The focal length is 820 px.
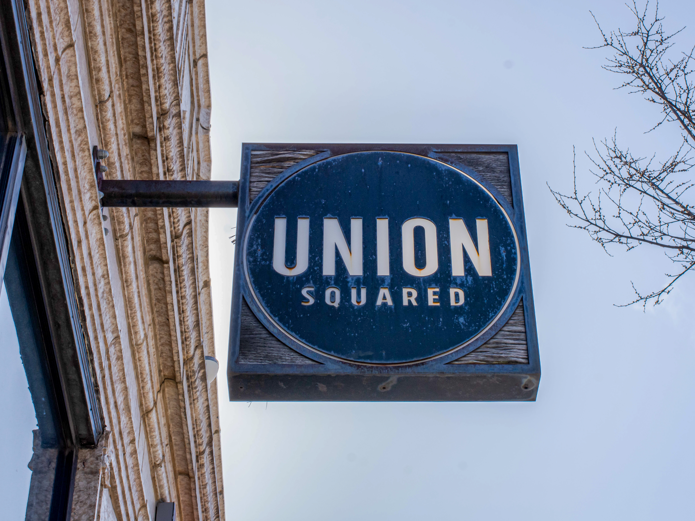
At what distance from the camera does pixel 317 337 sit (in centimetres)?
335

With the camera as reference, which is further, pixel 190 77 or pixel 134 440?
pixel 190 77

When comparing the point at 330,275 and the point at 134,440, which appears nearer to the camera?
the point at 330,275

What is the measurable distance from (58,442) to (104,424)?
28cm

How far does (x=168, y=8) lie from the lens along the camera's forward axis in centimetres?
480

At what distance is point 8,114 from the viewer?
3208 mm

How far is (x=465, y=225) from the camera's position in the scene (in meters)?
3.64

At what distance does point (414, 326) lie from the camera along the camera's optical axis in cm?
336

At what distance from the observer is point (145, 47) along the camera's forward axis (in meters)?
4.48

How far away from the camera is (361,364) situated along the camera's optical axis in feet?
10.8

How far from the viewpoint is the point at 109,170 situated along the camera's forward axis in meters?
4.19

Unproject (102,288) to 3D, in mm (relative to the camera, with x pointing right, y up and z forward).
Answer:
(-1225, -142, 4111)

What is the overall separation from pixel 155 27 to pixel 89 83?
31.5 inches

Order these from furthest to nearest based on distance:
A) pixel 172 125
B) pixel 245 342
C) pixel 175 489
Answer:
pixel 175 489 > pixel 172 125 > pixel 245 342

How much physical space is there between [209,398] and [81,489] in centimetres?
237

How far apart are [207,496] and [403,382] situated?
375cm

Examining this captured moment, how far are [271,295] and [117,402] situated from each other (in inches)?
56.6

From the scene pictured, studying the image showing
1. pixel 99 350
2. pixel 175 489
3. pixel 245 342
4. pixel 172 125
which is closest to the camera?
pixel 245 342

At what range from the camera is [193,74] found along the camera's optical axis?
20.7 feet

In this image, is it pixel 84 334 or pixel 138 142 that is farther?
pixel 138 142

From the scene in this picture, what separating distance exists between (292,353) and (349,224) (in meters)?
0.65

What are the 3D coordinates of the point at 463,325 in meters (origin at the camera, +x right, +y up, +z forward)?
(0.48, -0.27, 3.38)

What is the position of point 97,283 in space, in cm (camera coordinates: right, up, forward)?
(-123, -12, 404)
